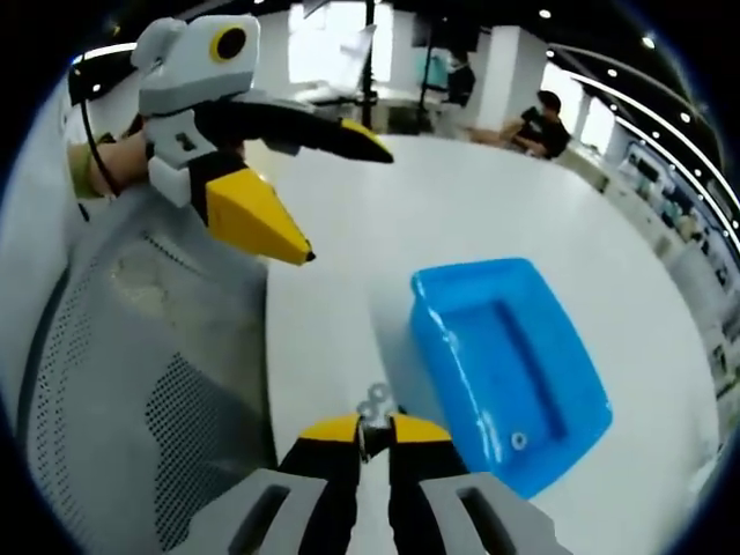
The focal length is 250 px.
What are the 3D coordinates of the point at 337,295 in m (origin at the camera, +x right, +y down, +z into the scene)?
(-0.034, -0.001, 0.224)

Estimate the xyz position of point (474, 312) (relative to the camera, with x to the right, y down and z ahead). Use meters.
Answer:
(0.094, 0.016, 0.216)

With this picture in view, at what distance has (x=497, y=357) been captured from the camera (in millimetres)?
189

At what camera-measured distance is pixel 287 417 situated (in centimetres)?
15.3

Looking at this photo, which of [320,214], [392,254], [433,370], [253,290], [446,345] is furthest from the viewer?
[320,214]

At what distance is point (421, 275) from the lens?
6.78 inches

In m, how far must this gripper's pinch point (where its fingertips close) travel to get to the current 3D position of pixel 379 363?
0.061

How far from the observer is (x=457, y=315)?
214 millimetres

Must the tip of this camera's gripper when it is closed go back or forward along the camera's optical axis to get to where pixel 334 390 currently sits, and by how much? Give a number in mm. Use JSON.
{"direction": "forward", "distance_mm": 45}

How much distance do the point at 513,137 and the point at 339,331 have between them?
212.1 centimetres

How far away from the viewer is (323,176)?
383 millimetres

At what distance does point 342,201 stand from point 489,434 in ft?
1.066

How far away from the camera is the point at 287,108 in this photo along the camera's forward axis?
0.121 metres

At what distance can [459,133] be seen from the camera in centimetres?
176.7

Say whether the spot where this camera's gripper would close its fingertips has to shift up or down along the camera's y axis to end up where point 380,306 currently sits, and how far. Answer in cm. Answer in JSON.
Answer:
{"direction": "up", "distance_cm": 5.2}

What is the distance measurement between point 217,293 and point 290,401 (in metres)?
0.106

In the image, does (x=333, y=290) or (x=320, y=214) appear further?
(x=320, y=214)

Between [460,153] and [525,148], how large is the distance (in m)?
1.512

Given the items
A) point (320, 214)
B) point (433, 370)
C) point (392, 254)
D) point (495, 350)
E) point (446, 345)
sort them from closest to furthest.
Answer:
point (446, 345) → point (433, 370) → point (495, 350) → point (392, 254) → point (320, 214)

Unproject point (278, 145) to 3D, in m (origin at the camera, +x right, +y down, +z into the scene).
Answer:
(-0.072, -0.113, 0.148)

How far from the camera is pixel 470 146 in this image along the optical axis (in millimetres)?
599

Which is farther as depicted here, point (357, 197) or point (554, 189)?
point (554, 189)

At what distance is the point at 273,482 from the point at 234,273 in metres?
0.195

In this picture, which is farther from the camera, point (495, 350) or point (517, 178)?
point (517, 178)

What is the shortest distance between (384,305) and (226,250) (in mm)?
157

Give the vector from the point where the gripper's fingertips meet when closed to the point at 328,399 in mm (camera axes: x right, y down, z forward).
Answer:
(-37, 13, 40)

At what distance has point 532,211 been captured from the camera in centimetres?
37.3
